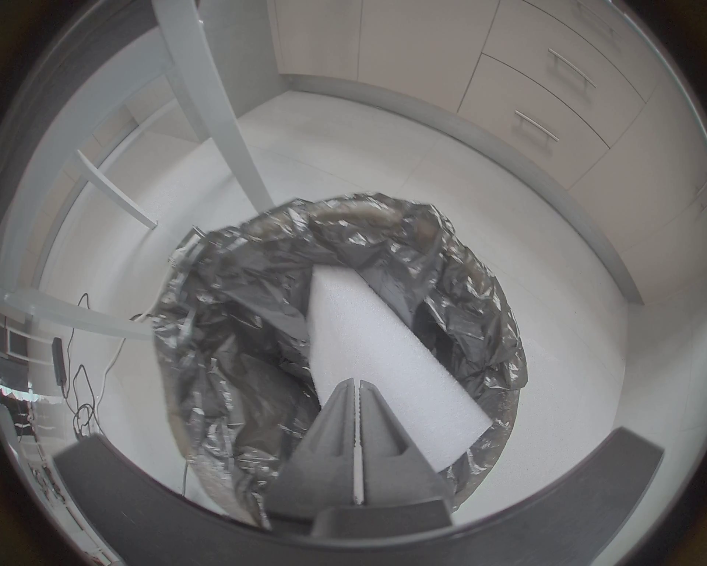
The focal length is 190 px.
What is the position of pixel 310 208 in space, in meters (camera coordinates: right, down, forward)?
(-0.027, -0.046, 0.111)

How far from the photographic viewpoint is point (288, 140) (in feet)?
1.65

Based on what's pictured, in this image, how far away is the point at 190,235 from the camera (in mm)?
379

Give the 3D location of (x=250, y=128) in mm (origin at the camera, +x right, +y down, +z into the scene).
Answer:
(-381, -575, 529)

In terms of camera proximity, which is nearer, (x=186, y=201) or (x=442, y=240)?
(x=442, y=240)

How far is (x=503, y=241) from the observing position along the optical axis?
16.46 inches

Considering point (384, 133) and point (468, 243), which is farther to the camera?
point (384, 133)

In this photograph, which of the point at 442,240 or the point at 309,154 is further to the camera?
the point at 309,154

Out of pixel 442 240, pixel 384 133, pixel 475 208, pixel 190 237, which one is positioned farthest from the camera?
pixel 384 133

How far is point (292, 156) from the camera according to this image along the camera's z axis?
47.5 cm

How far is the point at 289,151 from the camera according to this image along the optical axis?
48.3 cm

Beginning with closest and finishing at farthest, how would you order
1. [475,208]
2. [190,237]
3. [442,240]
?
1. [442,240]
2. [190,237]
3. [475,208]

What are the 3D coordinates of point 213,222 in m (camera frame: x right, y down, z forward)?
(-0.352, -0.155, 0.400)

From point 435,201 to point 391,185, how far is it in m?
0.12

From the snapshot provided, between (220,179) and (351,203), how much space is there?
0.57 meters

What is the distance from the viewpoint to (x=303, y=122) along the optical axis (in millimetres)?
537

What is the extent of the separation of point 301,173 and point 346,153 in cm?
14.8

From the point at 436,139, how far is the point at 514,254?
0.47 metres

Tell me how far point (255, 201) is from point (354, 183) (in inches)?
11.91

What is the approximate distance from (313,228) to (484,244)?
0.46m

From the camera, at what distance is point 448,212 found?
0.43 m

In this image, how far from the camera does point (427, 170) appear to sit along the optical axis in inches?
18.87

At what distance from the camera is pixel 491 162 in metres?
0.53
